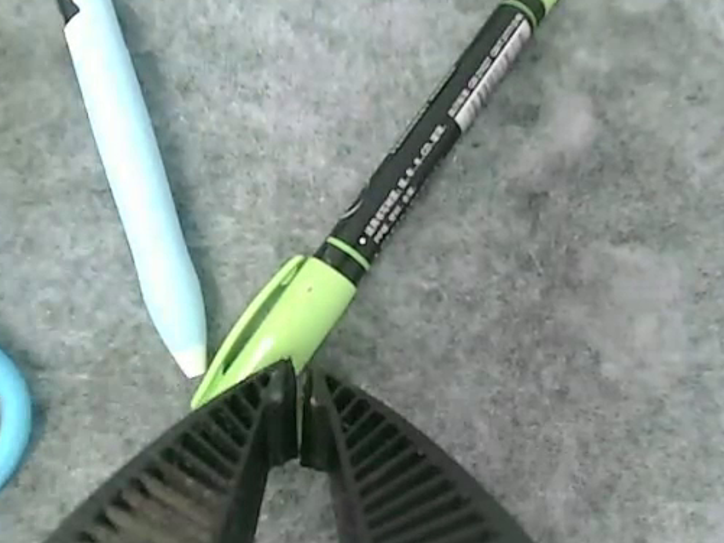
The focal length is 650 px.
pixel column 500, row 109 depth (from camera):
5.8 in
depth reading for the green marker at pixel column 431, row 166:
5.3 in
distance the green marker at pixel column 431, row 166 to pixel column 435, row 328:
1.4 in
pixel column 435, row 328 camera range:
5.5 in
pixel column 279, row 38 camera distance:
5.7 in
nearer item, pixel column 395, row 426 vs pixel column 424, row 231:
pixel column 395, row 426
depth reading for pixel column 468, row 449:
5.4 in
